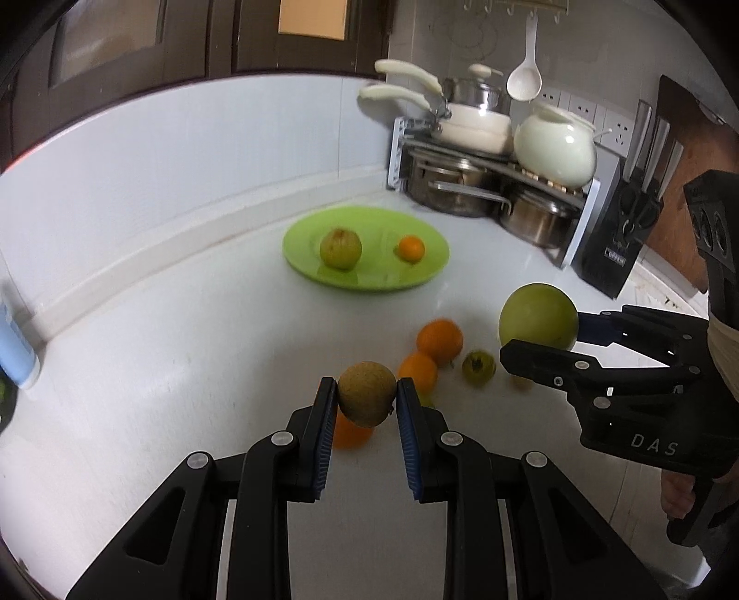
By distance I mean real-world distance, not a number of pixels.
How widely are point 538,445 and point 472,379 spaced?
0.08 metres

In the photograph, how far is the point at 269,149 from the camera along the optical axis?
14.34 inches

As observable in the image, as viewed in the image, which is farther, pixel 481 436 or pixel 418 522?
pixel 481 436

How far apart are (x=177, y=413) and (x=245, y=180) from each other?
337mm

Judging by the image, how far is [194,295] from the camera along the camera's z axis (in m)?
0.29

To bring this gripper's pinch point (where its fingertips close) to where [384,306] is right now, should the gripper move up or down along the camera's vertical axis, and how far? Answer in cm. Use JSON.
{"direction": "up", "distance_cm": 4.2}

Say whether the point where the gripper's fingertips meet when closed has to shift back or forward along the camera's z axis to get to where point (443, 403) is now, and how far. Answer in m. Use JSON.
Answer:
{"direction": "forward", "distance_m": 0.083}

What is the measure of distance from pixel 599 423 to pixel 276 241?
405 mm

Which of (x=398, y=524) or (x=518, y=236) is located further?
(x=518, y=236)

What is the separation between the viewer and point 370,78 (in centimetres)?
45.6

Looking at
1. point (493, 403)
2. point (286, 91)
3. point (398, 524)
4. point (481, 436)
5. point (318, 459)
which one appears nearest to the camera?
point (318, 459)

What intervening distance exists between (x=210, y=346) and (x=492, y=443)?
25.9cm

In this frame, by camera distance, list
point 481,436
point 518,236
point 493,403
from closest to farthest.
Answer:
1. point 481,436
2. point 493,403
3. point 518,236

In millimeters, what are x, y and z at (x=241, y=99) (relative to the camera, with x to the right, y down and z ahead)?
(-174, -296, 279)

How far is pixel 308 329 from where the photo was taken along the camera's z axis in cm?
26.4

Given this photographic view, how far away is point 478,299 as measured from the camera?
318 millimetres

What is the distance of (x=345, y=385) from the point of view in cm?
10.9

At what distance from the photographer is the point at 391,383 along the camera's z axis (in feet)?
0.37

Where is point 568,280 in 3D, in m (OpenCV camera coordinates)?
(0.330, -0.053, 0.378)

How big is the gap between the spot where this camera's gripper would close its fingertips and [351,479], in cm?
8.4

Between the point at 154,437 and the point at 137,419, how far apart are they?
1.13 inches

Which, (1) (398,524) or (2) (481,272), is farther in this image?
(2) (481,272)

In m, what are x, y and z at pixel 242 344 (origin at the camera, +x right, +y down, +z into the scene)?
(-0.115, 0.029, 0.244)

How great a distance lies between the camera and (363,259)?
353 millimetres

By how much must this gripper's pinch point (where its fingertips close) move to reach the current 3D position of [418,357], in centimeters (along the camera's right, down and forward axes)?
(4.0, -0.1, 8.3)

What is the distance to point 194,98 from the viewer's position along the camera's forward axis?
23.2 cm

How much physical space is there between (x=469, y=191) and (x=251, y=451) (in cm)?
48.0
